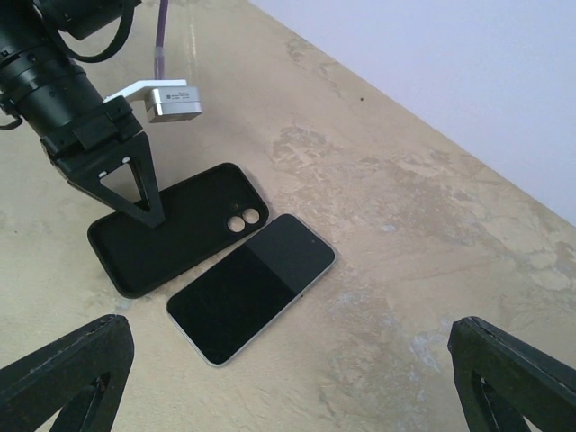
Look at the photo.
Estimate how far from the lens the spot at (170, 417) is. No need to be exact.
About 10 inches.
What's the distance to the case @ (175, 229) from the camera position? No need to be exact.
About 13 inches.
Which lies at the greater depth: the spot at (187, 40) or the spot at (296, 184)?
The spot at (187, 40).
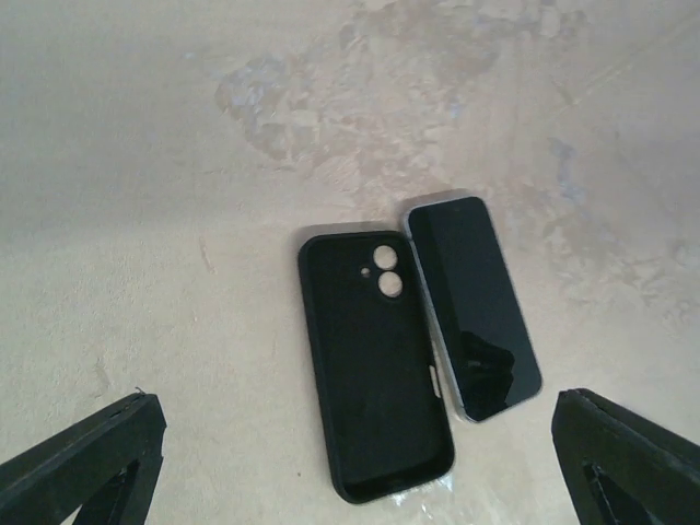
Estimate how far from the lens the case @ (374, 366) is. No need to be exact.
About 10 inches.
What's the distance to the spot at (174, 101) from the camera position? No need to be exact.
About 10 inches.
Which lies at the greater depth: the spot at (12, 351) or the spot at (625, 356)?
The spot at (625, 356).
